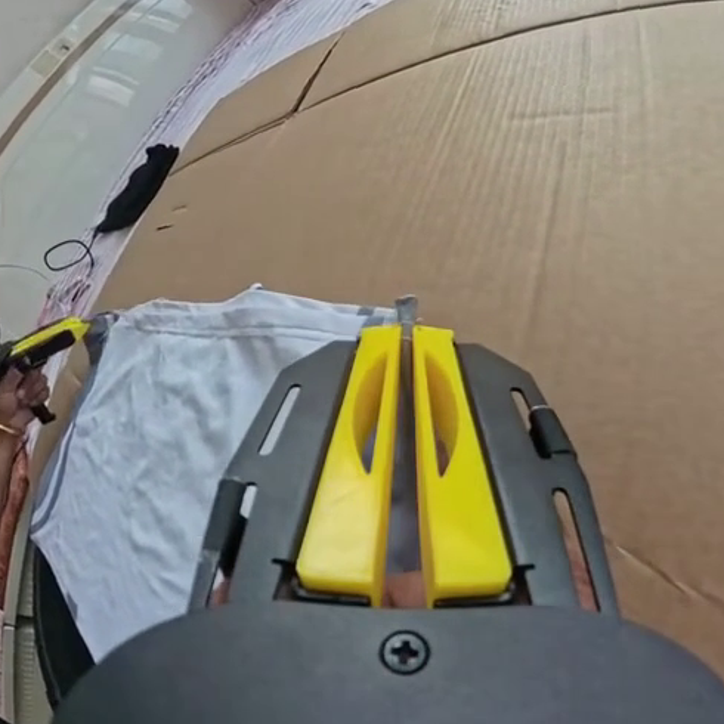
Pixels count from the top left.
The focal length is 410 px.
Does the point at (671, 192) or the point at (646, 556) sit farther from the camera?
the point at (671, 192)

Ranking the point at (506, 183) and the point at (96, 646) by distance from the camera, which comes out farther?
the point at (96, 646)

Please report the distance between the lens and the point at (584, 306).
~189 millimetres

Please report the distance between the lens and the point at (550, 188).
~228 millimetres

